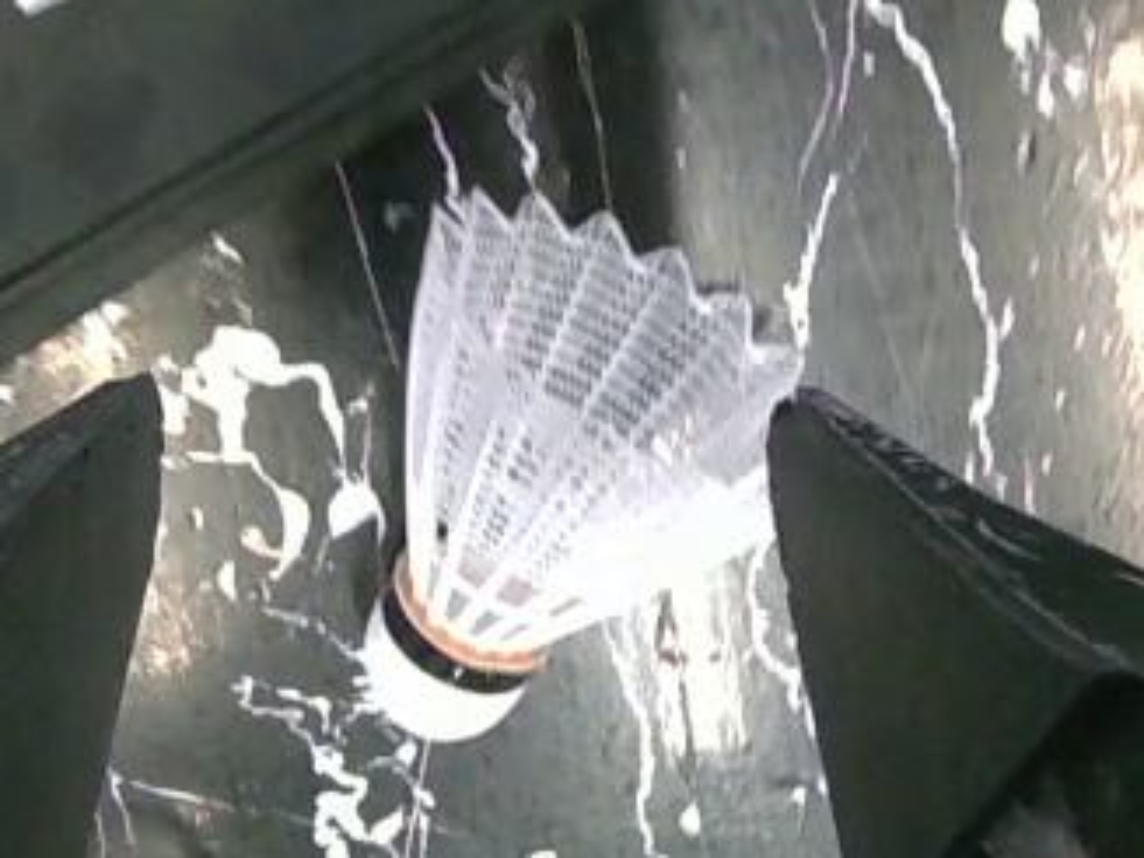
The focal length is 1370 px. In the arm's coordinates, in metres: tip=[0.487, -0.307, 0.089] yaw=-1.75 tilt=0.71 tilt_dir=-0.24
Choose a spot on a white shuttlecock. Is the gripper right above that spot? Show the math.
White shuttlecock: pixel (589, 397)
Going straight down, the gripper lands at: (452, 343)
Error right in the picture ≈ 0.018 m
Error up in the picture ≈ -0.006 m
Picture right, in the arm's axes = (cos(yaw), sin(yaw)) = (cos(-1.75), sin(-1.75)) = (-0.178, -0.984)
Picture up, in the arm's axes = (-sin(yaw), cos(yaw)) = (0.984, -0.178)
Move = error right × picture right + error up × picture up = 0.018 × (-0.178, -0.984) + (-0.006) × (0.984, -0.178) = (-0.009, -0.017) m
New position = tip + move = (0.487, -0.307) + (-0.009, -0.017) = (0.478, -0.324) m
Distance to move = √((-0.009)² + (-0.017)²) = 0.019 m
Lined up (within 0.02 m)? 0.019 < 0.02, so yes
